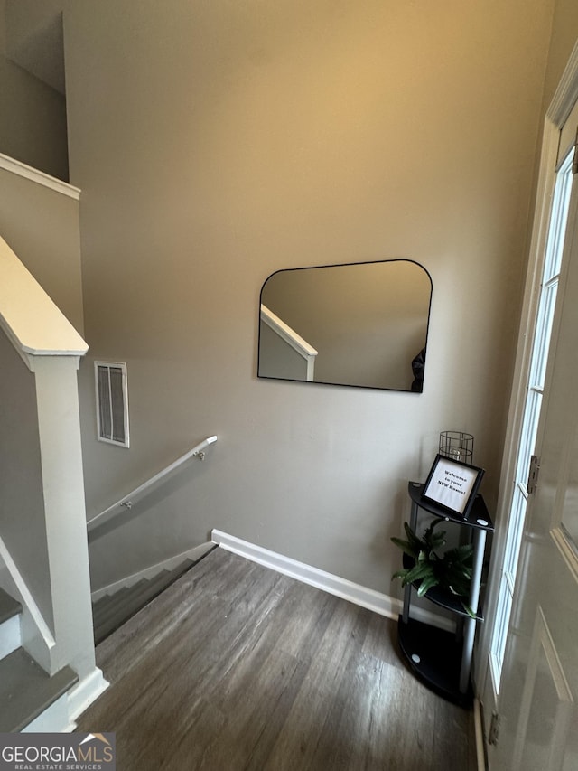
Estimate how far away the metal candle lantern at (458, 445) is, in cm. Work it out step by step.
Edge pixels: (438, 447), (473, 447)
Physical span: about 16.6 cm
Span in pixels = 473 - 438 = 35 px
Focal length: about 310 px
Depth = focal length * physical span / span in pixels = 310 * 16.6 / 35 = 147.0 cm
